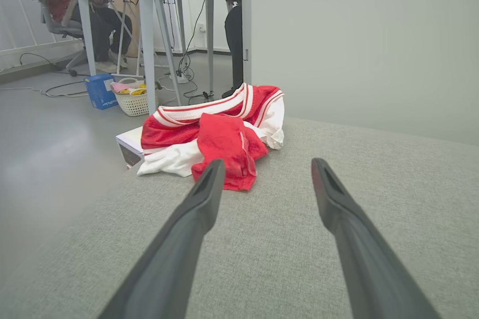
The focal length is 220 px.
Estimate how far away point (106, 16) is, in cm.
175.9
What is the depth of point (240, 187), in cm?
26.5
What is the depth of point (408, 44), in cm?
50.1
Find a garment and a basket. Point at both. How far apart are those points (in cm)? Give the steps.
Garment: at (216, 131), depth ≈ 26.8 cm
Basket: at (136, 97), depth ≈ 115.4 cm
Offset across the image ≈ 65.6 cm
Depth offset = 115.4 − 26.8 = 88.6 cm
Distance = √(offset across the image² + depth offset²) = √(65.6² + 88.6²) = 110.2 cm
